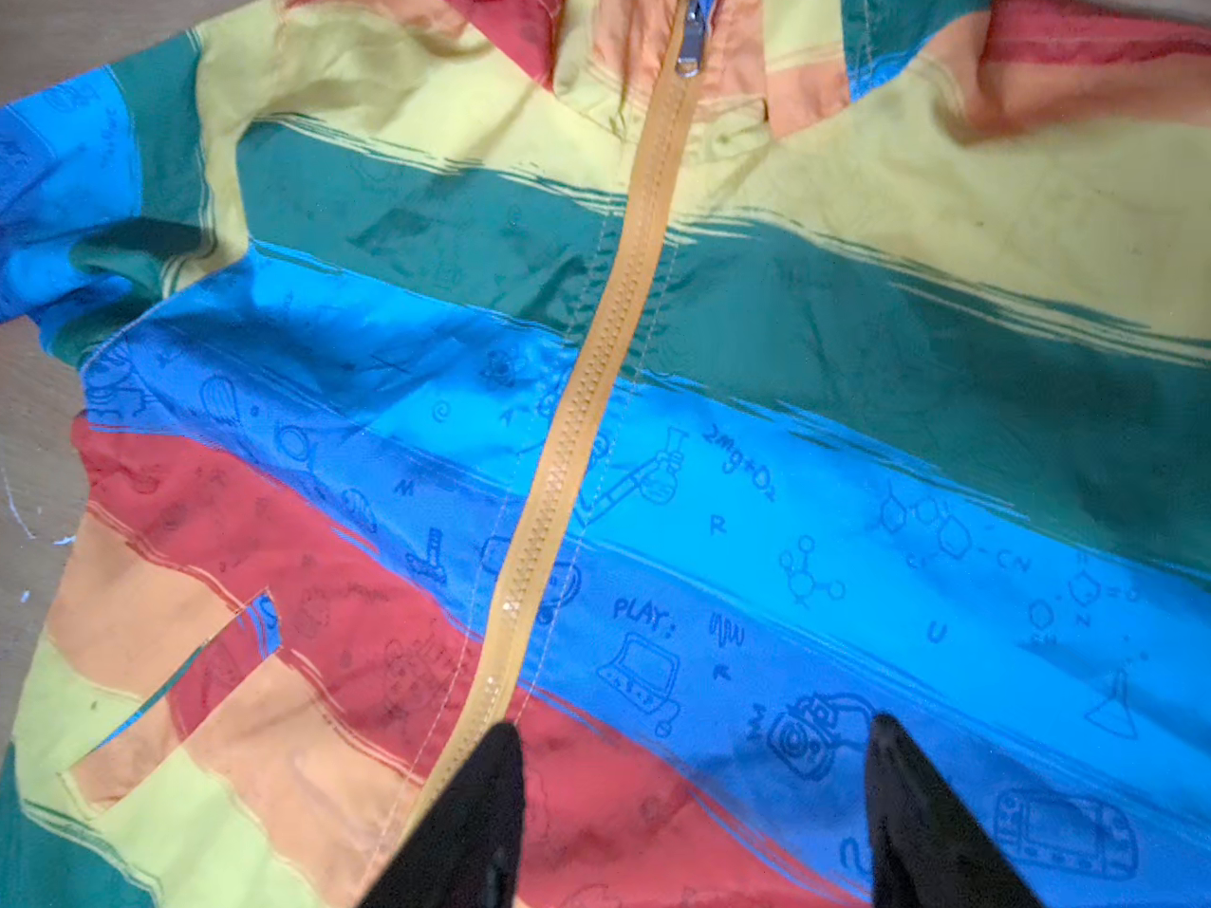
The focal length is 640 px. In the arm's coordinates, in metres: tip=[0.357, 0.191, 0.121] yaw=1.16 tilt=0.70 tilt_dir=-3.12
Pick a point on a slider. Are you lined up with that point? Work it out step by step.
Slider: pixel (687, 38)
Spot straight below the gripper: (787, 628)
Gap right in the picture ≈ -0.032 m
Gap up in the picture ≈ 0.188 m
Picture right, in the arm's axes = (cos(yaw), sin(yaw)) = (cos(1.16), sin(1.16)) = (0.399, 0.917)
Picture up, in the arm's axes = (-sin(yaw), cos(yaw)) = (-0.917, 0.399)
Move = gap right × picture right + gap up × picture up = -0.032 × (0.399, 0.917) + 0.188 × (-0.917, 0.399) = (-0.185, 0.046) m
Target = tip + move = (0.357, 0.191) + (-0.185, 0.046) = (0.172, 0.237) m
Length of the move = √((-0.185)² + 0.046²) = 0.191 m
Lined up (within 0.02 m)? 0.191 ≥ 0.02, so no
